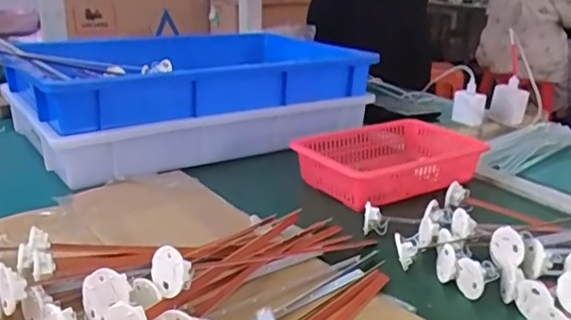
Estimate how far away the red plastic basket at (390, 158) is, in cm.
83.9
